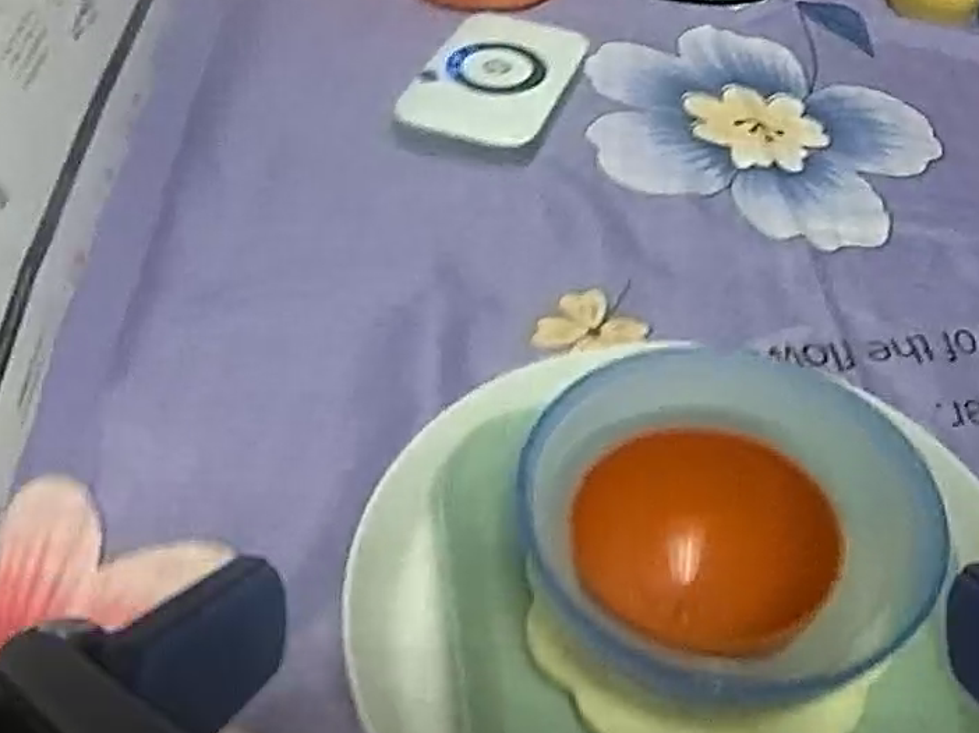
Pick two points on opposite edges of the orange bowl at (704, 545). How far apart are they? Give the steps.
True size ≈ 6.6 cm
Edges: (569, 519), (842, 564)
Size in pixels = √((842 - 569)² + (564 - 519)²) = 277 px
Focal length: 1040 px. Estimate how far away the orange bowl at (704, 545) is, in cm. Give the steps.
Distance from the camera = focal length · true size / size in pixels = 1040 · 6.6 / 277 = 24.8 cm
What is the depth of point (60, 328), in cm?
32.3
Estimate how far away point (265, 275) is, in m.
0.34
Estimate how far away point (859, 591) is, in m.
0.23
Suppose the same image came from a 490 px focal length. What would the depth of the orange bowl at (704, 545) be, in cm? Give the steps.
Distance from the camera = focal length · true size / size in pixels = 490 · 6.6 / 277 = 11.7 cm
